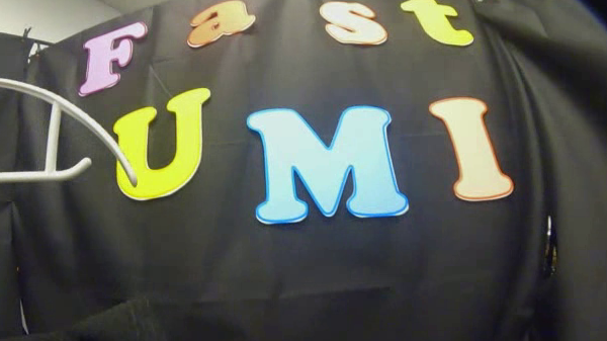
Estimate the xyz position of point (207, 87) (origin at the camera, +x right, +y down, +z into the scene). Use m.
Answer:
(-0.243, -0.270, 0.847)

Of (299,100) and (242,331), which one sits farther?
(299,100)

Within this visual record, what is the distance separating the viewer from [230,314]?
649mm

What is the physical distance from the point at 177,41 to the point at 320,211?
72.9cm

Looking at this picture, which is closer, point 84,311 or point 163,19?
point 84,311

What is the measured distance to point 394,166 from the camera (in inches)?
30.23

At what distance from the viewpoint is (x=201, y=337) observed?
2.067 feet

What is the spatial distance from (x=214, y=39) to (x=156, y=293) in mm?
843

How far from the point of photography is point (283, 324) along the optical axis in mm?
641

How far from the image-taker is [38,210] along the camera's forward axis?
2.521ft

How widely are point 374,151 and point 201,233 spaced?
47.9cm

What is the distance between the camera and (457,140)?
78.1 centimetres

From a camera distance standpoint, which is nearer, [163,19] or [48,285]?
[48,285]

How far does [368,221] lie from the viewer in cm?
72.4

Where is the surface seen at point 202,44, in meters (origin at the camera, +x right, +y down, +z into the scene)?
(-0.262, -0.450, 0.886)

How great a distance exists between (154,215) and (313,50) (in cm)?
67.6

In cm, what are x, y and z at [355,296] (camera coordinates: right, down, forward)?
(13.0, 30.6, 66.6)

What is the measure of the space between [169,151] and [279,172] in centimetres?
30.9

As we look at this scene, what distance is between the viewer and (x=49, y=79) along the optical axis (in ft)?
3.159

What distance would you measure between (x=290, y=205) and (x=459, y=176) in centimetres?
44.1

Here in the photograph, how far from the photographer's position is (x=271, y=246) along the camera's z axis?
2.320 ft
